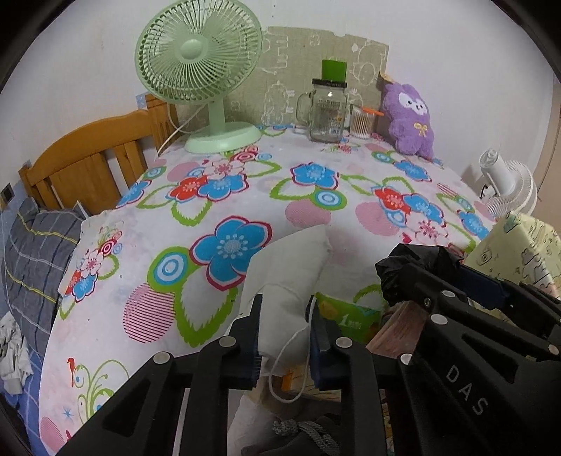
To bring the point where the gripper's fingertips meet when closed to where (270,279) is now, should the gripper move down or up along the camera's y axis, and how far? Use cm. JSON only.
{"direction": "up", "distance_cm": 1.8}

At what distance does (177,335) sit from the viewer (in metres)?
0.15

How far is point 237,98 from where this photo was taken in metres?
0.45

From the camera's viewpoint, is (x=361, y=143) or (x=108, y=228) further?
(x=361, y=143)

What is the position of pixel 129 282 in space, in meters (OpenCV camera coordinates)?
(-0.155, 0.037, 0.176)

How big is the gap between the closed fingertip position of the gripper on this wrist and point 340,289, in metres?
0.07

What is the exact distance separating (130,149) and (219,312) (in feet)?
1.99

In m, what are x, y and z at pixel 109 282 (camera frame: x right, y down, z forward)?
(-0.185, 0.039, 0.173)

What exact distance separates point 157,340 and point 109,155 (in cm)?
68.2

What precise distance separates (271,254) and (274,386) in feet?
0.26

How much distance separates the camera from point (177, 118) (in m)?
0.47

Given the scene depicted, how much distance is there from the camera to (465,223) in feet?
0.82

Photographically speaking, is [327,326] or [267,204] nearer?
[327,326]

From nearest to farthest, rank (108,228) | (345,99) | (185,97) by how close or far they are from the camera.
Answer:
1. (108,228)
2. (185,97)
3. (345,99)

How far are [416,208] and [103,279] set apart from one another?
41.2 cm

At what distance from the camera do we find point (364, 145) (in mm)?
429

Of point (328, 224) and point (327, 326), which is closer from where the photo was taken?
point (327, 326)

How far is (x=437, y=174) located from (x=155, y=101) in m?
0.69

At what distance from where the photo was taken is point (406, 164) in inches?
14.76

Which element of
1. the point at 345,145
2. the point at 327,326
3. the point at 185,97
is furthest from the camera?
the point at 345,145

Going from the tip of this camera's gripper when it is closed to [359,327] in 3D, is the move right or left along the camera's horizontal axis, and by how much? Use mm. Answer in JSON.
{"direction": "right", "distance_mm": 52}

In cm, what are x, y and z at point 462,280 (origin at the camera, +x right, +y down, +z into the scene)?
(11.3, 2.2, 9.9)

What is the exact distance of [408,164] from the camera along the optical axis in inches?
14.87

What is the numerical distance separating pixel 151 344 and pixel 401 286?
0.605 ft

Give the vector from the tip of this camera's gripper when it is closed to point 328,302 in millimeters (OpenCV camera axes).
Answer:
(31, 4, 9)

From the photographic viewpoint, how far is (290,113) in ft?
1.61

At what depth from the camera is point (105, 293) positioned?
163 millimetres
